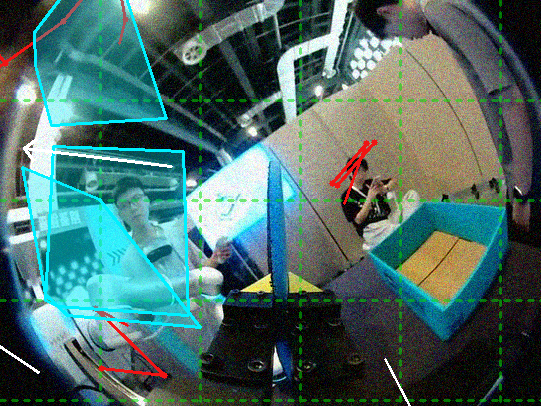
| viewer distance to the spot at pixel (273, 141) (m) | 1.86 |
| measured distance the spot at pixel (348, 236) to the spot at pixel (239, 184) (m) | 1.28 |
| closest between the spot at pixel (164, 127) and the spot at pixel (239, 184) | spot at pixel (239, 184) |
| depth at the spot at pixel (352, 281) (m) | 0.66 |
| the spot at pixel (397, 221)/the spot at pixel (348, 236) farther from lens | spot at pixel (348, 236) |
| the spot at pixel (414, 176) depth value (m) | 1.64 |
